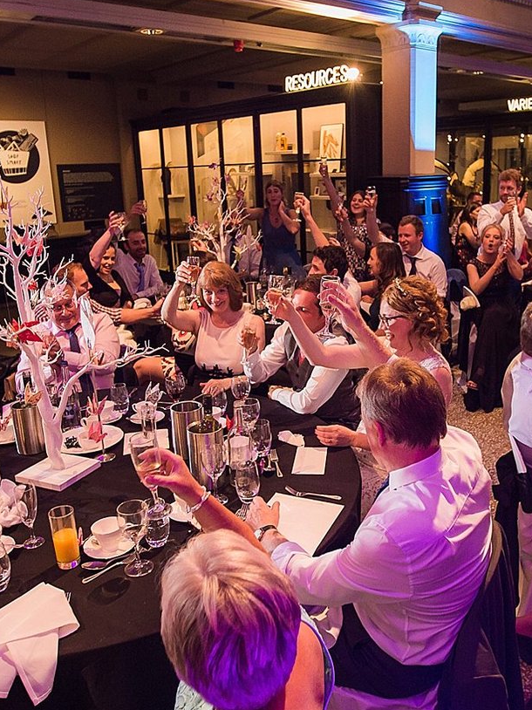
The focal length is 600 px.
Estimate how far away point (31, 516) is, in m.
1.945
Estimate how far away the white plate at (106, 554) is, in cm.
186.5
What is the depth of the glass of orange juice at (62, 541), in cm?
181.5
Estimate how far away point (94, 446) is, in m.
2.684
